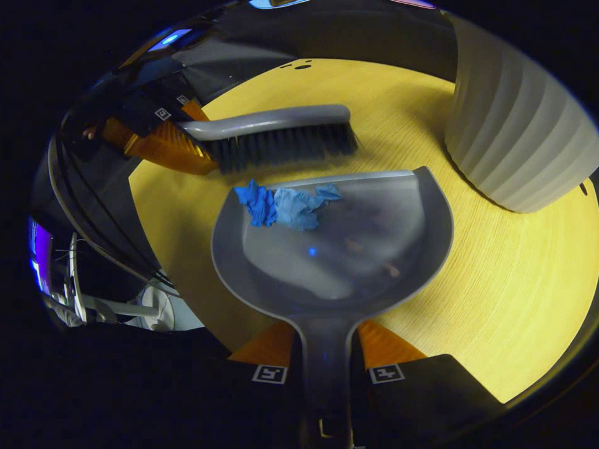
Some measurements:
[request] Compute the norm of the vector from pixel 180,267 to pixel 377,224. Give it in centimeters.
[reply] Straight line: 23.8 cm.
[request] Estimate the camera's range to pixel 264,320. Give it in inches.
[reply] 6.6 in from the camera.
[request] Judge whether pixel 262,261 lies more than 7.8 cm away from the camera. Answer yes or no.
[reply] yes
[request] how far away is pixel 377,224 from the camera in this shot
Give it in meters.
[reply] It's about 0.164 m away.
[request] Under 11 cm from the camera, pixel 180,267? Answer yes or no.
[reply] no
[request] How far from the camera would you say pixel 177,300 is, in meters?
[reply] Around 0.947 m.
